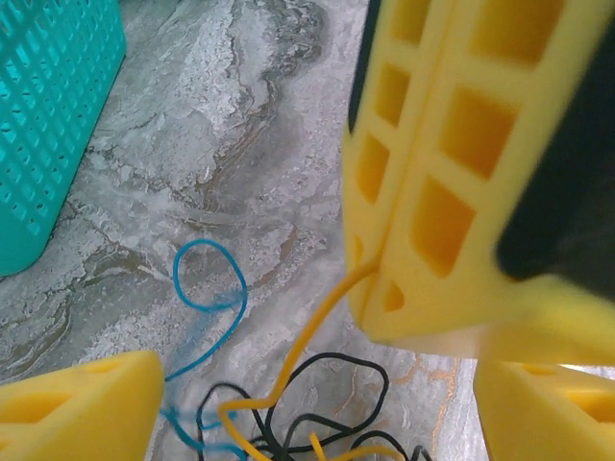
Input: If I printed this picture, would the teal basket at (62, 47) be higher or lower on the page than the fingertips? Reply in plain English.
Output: In the picture, the teal basket at (62, 47) appears higher than the fingertips.
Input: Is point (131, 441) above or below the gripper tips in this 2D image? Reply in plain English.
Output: Point (131, 441) appears below the gripper tips in the 2D image.
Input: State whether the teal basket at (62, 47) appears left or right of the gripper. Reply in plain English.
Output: To reach the teal basket at (62, 47), the hand has to go left.
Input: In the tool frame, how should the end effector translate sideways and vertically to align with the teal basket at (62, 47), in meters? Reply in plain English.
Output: The alignment correction needed for the teal basket at (62, 47) in the gripper frame is 0.131 m to the left and 0.074 m up.
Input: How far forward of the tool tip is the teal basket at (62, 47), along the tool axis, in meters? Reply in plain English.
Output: In the gripper's forward direction, the gap from the tips to the teal basket at (62, 47) measures 0.144 m.
